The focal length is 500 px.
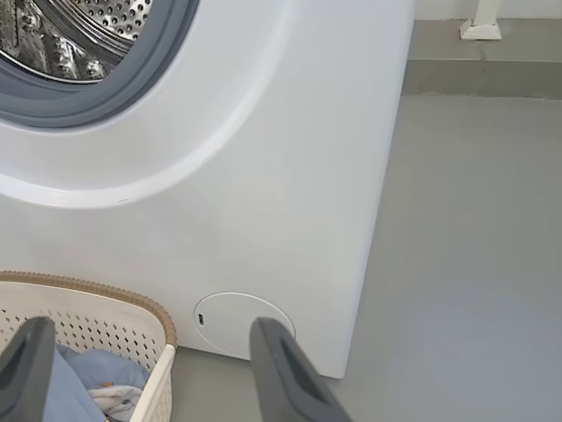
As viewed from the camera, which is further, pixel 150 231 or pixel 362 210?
pixel 150 231

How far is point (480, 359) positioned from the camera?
58.4 centimetres

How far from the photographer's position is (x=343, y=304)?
1.512 feet

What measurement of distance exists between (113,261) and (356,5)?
1.027 feet

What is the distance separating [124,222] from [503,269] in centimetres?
47.9

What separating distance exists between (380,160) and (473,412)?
0.303 m

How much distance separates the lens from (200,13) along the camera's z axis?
1.132ft

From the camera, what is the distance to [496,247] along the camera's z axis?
732mm

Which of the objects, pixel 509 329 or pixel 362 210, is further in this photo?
pixel 509 329

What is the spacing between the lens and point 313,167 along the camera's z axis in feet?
1.252

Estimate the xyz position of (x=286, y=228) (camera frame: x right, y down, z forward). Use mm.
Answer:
(3, 15, 420)

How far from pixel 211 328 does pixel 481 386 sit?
0.273 metres

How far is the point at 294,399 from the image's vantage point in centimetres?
8.3

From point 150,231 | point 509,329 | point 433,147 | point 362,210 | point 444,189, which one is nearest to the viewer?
point 362,210

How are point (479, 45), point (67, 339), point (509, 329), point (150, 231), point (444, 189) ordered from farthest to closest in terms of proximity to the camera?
point (479, 45)
point (444, 189)
point (509, 329)
point (67, 339)
point (150, 231)

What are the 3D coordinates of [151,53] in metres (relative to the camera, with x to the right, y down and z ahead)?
(-0.092, -0.115, 0.361)

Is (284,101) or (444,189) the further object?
(444,189)

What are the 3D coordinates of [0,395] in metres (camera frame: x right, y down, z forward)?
(-0.043, 0.029, 0.068)

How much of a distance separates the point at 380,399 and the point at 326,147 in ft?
0.968

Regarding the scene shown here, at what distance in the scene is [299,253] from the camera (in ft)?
1.425

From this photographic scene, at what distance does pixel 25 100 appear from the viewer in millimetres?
404

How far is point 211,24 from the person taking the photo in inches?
13.70

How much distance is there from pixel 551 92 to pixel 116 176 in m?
0.859
